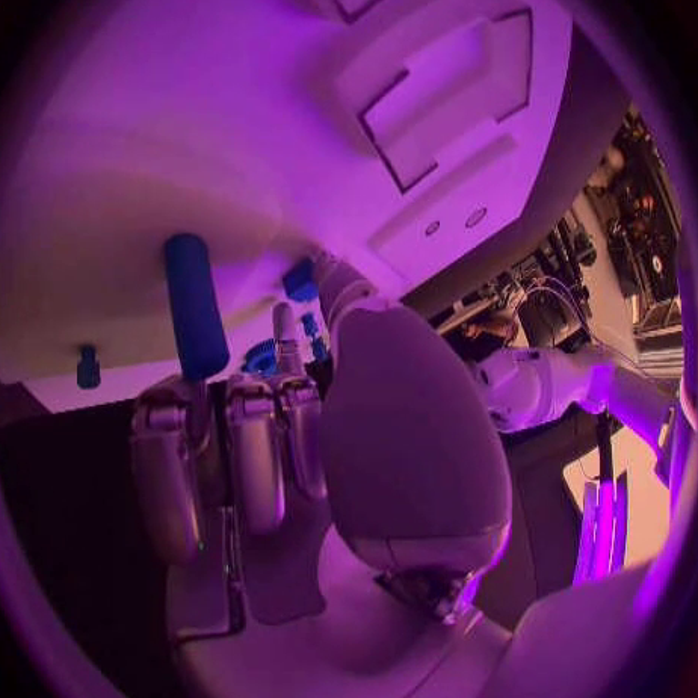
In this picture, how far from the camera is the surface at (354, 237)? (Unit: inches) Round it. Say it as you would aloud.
five inches
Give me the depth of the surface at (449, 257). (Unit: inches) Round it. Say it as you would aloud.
nine inches
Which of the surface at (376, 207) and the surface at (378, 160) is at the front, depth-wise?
the surface at (378, 160)
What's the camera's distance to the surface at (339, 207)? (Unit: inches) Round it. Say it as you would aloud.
four inches
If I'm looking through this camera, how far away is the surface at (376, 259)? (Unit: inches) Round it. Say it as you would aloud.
six inches
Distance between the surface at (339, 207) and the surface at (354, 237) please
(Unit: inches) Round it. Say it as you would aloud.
one inch
